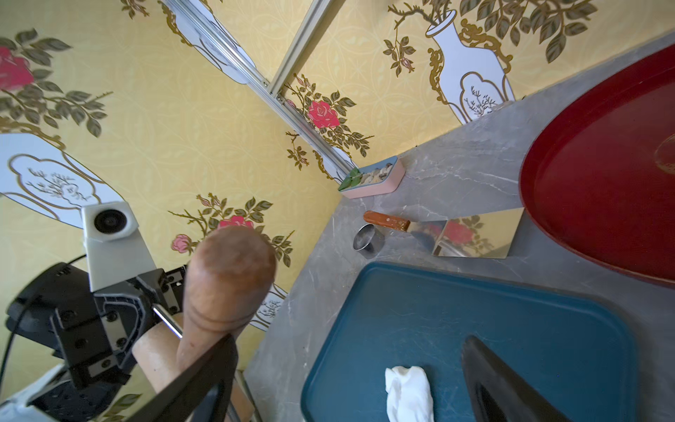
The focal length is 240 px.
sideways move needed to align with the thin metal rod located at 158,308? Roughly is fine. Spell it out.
Left: six inches
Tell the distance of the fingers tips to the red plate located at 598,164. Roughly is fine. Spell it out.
Fifteen inches
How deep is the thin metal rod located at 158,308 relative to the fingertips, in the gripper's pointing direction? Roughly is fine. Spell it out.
Three inches
